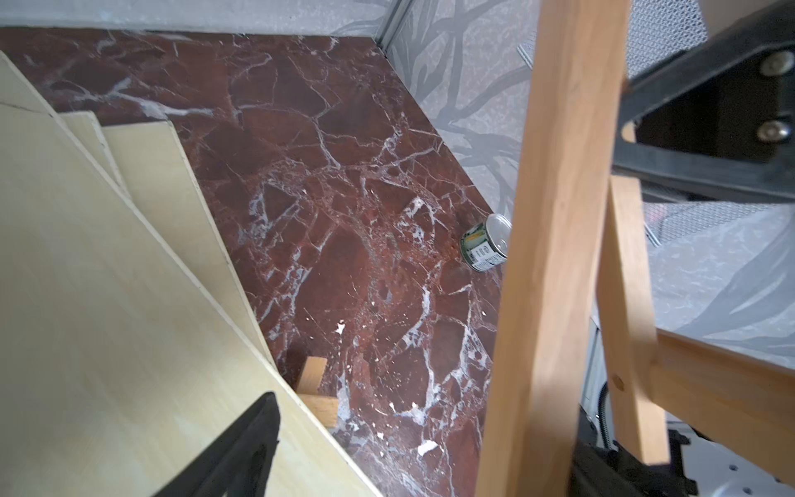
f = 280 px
(1) Would the hand remain short of the tin can following a 200 mm forward move along its axis?
(A) Yes
(B) No
Solution: (A)
(2) Is the tin can found on the right side of the jaws from the camera's view?
(A) Yes
(B) No
Solution: (A)
